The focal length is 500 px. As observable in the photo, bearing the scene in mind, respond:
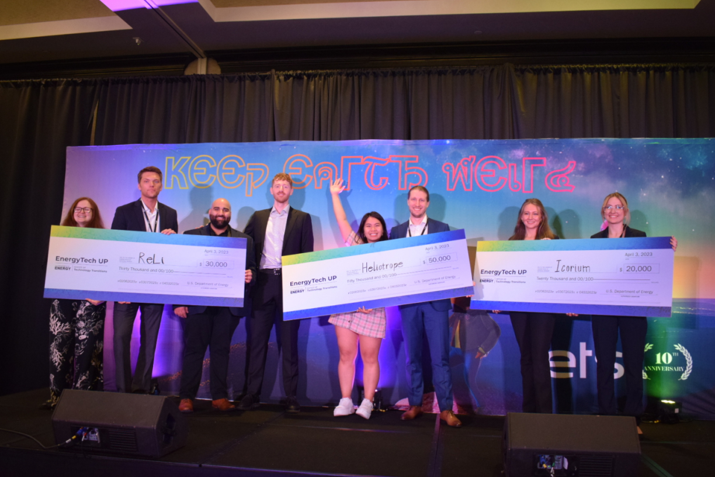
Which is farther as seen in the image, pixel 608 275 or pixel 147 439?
pixel 608 275

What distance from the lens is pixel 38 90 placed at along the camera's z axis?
5368mm

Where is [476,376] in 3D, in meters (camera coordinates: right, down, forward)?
(0.97, 1.12, 4.11)

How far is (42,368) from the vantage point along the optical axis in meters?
4.93

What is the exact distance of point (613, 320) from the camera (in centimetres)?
351

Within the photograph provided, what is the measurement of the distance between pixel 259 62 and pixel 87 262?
2.60 m

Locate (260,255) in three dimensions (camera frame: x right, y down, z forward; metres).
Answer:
(-0.77, 0.13, 4.01)

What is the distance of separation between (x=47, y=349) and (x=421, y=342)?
376cm

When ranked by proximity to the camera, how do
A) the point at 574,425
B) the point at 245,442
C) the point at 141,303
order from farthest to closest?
the point at 141,303
the point at 245,442
the point at 574,425

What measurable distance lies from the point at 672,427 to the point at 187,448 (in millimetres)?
3362

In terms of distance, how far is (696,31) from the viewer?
4.51m

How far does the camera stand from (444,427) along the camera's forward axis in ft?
11.5

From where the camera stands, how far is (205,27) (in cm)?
460

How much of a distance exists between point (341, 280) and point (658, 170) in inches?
110

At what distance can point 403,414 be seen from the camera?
12.5 feet

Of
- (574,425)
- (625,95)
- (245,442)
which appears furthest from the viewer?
(625,95)

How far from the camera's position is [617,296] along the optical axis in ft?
11.4

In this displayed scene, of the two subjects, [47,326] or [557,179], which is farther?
[47,326]

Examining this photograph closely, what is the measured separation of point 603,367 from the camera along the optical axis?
349cm

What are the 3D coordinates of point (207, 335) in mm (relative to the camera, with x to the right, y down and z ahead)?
(-1168, 754, 3909)

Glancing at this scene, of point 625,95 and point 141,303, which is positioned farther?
point 625,95

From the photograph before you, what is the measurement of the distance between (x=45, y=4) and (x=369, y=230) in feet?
13.3

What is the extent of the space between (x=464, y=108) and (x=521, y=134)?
1.93ft
